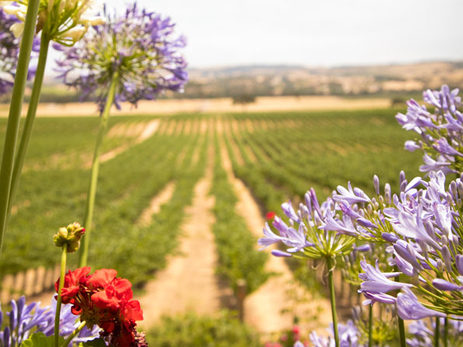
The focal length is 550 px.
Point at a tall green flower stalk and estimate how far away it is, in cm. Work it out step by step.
Position in the image: (95, 171)
Edges: (81, 264), (115, 72)
Size in pixels = sqrt((115 - 81)**2 + (264 - 72)**2) = 195 px
Real size ~ 24.6 cm
Depth = focal length * real size / size in pixels = 550 * 24.6 / 195 = 69.4 cm
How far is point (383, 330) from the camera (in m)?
0.686
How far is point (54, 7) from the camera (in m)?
0.623
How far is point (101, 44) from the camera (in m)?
0.800
